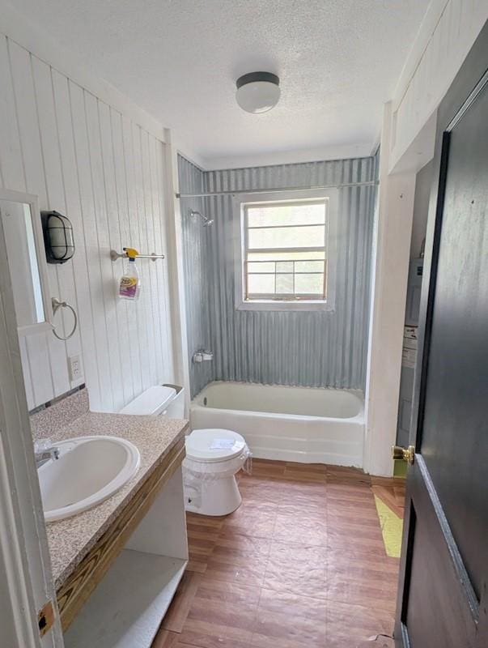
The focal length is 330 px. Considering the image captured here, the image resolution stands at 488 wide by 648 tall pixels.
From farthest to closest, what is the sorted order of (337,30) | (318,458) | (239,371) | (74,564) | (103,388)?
(239,371) > (318,458) > (103,388) > (337,30) > (74,564)

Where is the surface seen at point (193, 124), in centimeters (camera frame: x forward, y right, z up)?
(225, -34, 135)

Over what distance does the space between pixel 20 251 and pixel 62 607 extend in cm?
115

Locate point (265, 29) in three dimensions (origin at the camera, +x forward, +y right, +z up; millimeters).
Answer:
(1347, 89, 1191)

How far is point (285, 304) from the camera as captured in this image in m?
3.11

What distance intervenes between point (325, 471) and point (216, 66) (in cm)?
264

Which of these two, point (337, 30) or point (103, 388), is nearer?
point (337, 30)

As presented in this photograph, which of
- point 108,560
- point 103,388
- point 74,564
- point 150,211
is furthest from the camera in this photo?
point 150,211

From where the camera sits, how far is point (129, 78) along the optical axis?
5.51ft

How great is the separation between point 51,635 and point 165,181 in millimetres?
2405

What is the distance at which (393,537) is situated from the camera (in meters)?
1.90

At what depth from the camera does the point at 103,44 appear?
143cm

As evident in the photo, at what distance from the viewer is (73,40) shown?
4.59 feet

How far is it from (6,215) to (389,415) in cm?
245

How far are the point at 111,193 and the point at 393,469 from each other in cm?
262

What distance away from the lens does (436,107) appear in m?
1.15

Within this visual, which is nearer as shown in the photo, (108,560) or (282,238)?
(108,560)

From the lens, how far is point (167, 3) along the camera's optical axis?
1209mm

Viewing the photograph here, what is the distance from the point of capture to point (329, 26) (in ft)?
4.41

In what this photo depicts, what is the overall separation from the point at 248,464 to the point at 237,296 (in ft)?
4.91

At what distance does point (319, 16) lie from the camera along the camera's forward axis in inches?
50.6

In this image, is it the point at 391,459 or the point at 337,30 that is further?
the point at 391,459

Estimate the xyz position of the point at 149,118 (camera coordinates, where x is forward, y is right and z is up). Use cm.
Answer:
(210, -60, 130)
